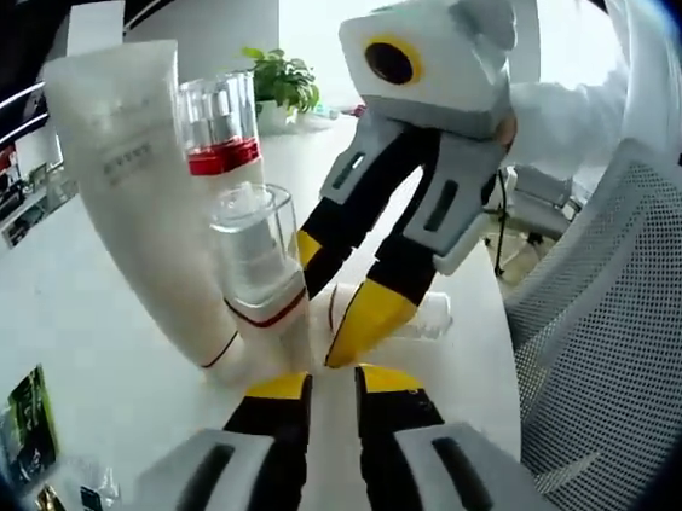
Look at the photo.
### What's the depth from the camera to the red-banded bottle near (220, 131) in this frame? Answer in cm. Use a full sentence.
The camera is separated from the red-banded bottle near (220, 131) by 10.4 cm.

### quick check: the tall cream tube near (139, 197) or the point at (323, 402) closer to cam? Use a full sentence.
Weighing the tall cream tube near (139, 197) against the point at (323, 402) for camera distance, the nearer is the tall cream tube near (139, 197).

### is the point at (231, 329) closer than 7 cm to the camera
no

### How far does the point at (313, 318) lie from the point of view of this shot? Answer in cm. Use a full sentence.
Relative to the camera, the point at (313, 318) sits at a depth of 17.2 cm.

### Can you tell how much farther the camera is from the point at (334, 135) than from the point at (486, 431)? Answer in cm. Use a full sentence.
Seen from the camera, the point at (334, 135) lies further off than the point at (486, 431) by about 64.2 cm.

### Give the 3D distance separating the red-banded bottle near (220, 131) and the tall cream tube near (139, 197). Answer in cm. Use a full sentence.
The estimated distance from the tall cream tube near (139, 197) to the red-banded bottle near (220, 131) is 5.7 cm.

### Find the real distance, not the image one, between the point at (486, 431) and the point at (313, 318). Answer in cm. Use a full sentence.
The direct distance between the point at (486, 431) and the point at (313, 318) works out to 14.2 cm.

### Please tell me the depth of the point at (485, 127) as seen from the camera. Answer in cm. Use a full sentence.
The distance between the lens and the point at (485, 127) is 8.9 cm.

